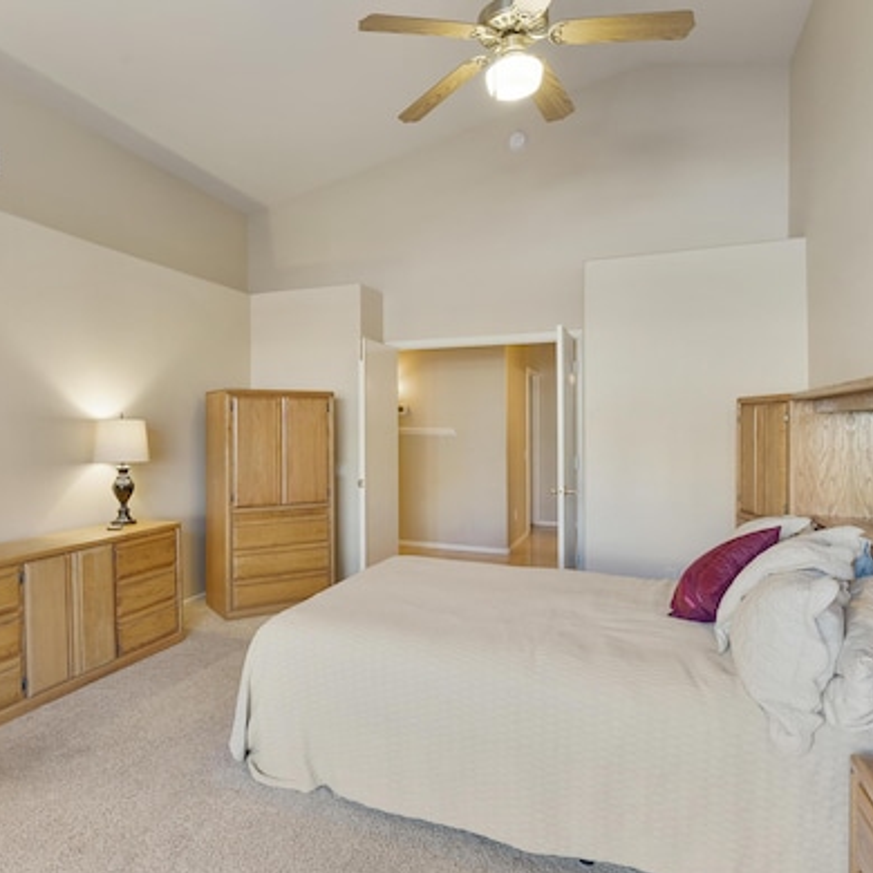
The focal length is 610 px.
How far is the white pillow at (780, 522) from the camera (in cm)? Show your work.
Edges: (733, 532), (813, 526)
Real span ≈ 29.7 cm
Apparent span = √((813 - 733)² + (532 - 526)²) = 80 px
Depth = focal length · real span / apparent span = 610 · 29.7 / 80 = 226.5 cm
